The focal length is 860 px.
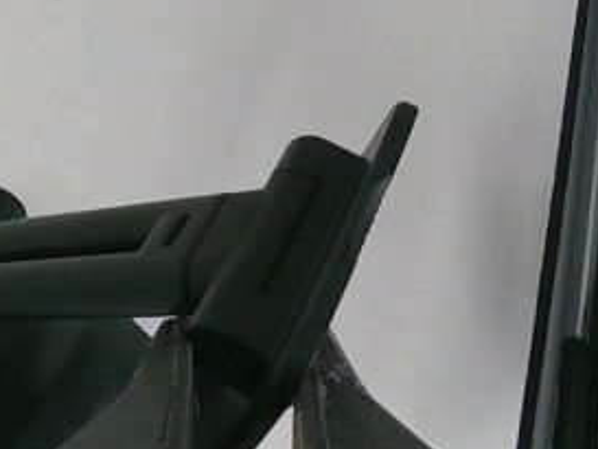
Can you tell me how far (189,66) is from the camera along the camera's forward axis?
0.298 metres

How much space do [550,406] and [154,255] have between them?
0.318 m

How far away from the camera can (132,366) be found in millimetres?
236

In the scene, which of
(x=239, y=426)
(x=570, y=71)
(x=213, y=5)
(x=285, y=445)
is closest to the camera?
(x=239, y=426)

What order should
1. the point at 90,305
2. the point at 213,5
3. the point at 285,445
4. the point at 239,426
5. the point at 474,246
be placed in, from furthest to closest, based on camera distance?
the point at 474,246 → the point at 213,5 → the point at 285,445 → the point at 90,305 → the point at 239,426

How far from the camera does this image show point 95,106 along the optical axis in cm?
26.5

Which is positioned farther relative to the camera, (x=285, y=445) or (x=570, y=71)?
(x=570, y=71)

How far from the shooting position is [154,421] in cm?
9.7

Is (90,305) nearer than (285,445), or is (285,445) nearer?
(90,305)

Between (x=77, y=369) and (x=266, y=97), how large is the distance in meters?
0.139

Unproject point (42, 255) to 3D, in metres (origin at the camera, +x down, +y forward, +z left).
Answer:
(0.006, 0.179, 0.054)

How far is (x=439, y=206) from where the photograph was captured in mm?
390

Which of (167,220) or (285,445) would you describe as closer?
(167,220)

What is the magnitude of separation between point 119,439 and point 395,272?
0.890 feet

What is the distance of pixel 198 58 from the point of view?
0.992 feet

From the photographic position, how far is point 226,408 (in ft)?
0.405

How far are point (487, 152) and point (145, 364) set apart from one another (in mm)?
339

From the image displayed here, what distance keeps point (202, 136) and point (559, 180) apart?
263 millimetres

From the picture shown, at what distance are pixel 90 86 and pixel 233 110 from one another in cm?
6.0

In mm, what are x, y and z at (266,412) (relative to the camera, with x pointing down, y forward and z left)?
(27, 123, 5)

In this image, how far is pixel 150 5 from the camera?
292 mm

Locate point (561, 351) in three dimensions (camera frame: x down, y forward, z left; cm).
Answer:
(6.4, 43.9, -13.3)

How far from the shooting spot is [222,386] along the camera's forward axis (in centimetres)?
12.5
